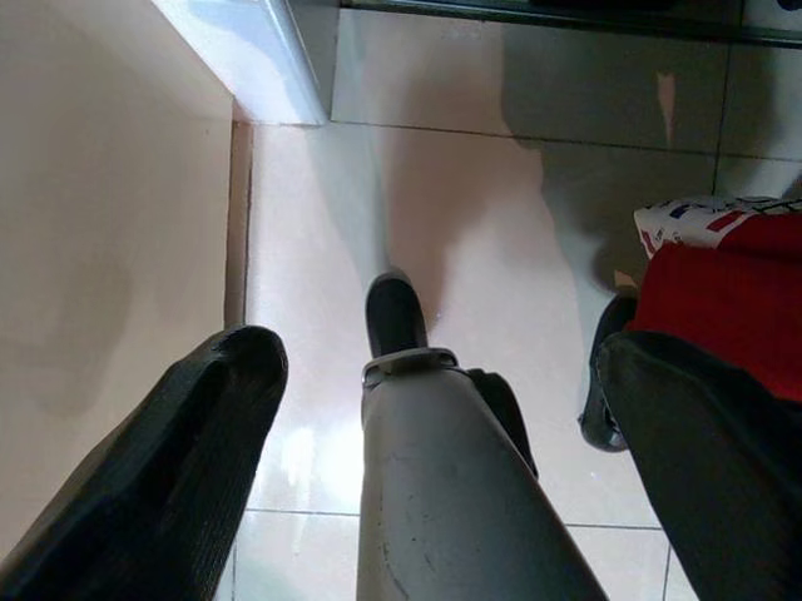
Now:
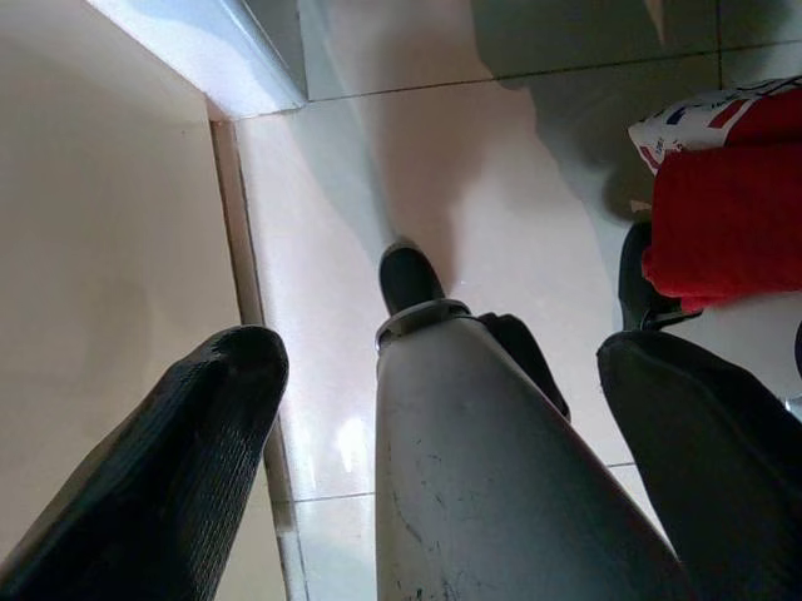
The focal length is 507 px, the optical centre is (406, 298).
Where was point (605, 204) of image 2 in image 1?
[592, 272]
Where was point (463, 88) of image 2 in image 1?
[479, 139]
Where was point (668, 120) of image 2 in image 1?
[671, 213]
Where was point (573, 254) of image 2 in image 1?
[554, 315]
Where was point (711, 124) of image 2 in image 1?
[709, 226]
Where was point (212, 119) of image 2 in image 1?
[234, 120]
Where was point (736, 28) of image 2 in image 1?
[735, 136]
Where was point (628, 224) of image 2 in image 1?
[610, 296]
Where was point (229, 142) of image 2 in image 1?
[246, 143]
